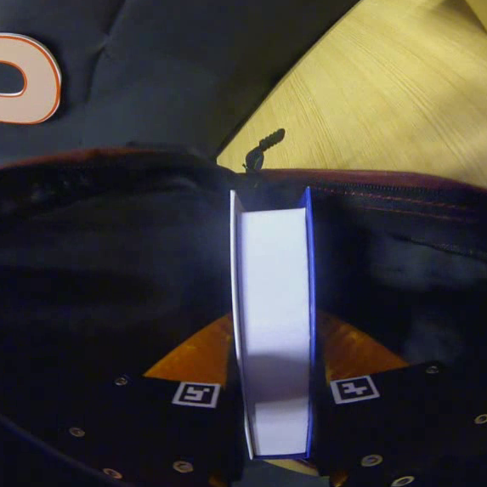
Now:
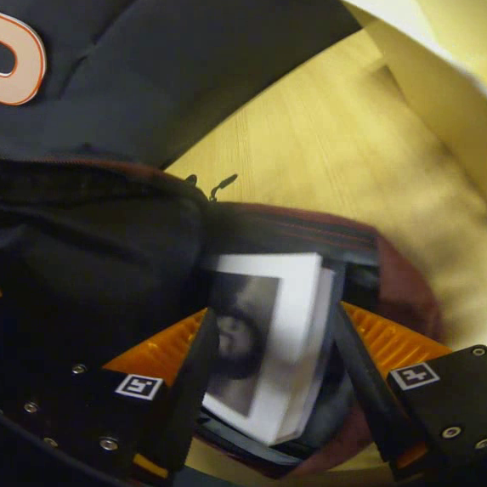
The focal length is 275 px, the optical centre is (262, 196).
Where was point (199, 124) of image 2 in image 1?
[251, 93]
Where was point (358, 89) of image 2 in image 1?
[424, 27]
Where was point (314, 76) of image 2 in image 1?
[364, 20]
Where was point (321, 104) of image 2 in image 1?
[386, 47]
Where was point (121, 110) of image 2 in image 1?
[162, 97]
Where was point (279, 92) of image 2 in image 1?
[330, 43]
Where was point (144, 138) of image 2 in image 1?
[194, 120]
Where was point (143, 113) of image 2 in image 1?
[186, 94]
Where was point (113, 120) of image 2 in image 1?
[155, 109]
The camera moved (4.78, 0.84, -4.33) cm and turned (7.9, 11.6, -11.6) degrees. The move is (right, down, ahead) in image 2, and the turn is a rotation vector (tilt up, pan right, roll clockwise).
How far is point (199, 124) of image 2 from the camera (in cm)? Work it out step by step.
In image 1: (251, 93)
Lens distortion: too large to triangulate
Estimated depth ≈ 52.3 cm
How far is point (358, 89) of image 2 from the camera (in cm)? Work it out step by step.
In image 1: (424, 27)
Lens distortion: too large to triangulate
Estimated depth ≈ 34.0 cm
